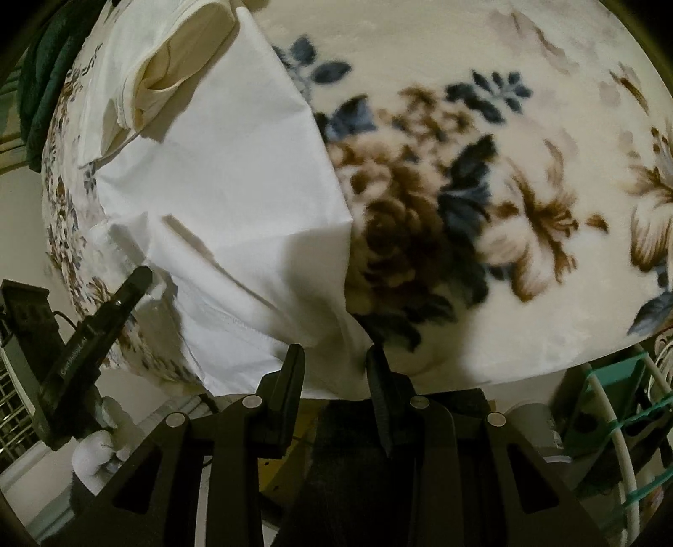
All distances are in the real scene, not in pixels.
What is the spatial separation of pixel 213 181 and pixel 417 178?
0.433ft

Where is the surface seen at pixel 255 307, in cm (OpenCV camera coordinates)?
(-5.3, 1.4, 16.9)

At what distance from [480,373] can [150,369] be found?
0.506 m

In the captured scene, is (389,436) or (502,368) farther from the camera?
(502,368)

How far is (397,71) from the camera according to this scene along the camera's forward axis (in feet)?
0.316

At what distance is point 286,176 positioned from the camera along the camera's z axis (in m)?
0.139

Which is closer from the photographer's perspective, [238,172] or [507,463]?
[507,463]

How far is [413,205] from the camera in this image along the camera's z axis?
0.125 m

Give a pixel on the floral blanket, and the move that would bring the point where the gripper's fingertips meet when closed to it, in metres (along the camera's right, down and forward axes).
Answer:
[484, 189], offset (0.074, -0.085, -0.023)

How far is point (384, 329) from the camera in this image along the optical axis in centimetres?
15.6

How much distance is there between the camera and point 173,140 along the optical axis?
14.4 cm

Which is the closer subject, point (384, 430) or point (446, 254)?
point (384, 430)

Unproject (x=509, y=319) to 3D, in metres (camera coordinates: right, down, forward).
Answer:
(0.100, 0.018, 0.121)

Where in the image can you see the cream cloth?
(177,66)

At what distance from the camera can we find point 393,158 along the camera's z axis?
0.120 m

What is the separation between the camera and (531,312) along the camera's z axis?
114mm

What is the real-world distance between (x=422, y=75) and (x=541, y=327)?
153 mm

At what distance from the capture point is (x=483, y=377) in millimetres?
142

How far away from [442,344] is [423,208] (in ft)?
0.265
